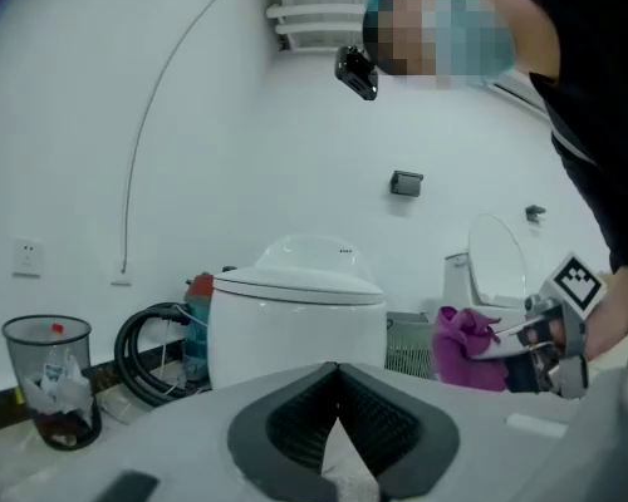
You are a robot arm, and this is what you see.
Estimate how far the spot at pixel 372,265 lies from the spot at pixel 480,188 in the physical scene.

Around 970 mm.

quick q: the spot at pixel 270,195 under 1900 mm from the cam?

Yes.

Less than 580 mm from the camera: is that where the spot at pixel 319,176 is?

No.

Between the spot at pixel 275,181 and the spot at pixel 446,198, what's the distance?

Around 1093 mm.

What depth does the camera see the spot at pixel 480,188 at?

Around 1002 mm.

Find out if the spot at pixel 275,181 is farther than 600 mm from the camera

Yes.

Quick sanity check: the spot at pixel 446,198 more than 670 mm out from the camera?

Yes.

